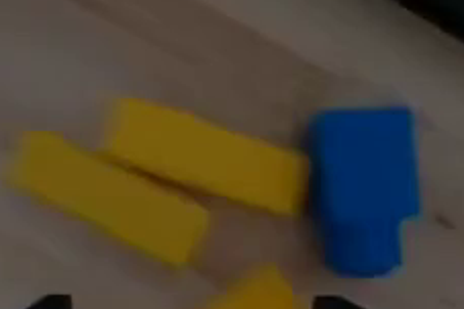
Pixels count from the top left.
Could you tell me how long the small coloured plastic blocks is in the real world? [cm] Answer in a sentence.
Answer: In real life, the small coloured plastic blocks are about 7.5cm long.
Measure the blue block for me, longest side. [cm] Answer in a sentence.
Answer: Based on the photo, the length of the blue block is estimated at 5.9cm.
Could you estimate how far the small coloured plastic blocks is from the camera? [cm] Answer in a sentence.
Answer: The camera's distance to the small coloured plastic blocks comes out to 24.3cm.
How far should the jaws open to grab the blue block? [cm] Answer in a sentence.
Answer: The true width of the blue block is 3.6cm.
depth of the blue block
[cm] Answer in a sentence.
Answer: The camera is separated from the blue block by 22.6cm.
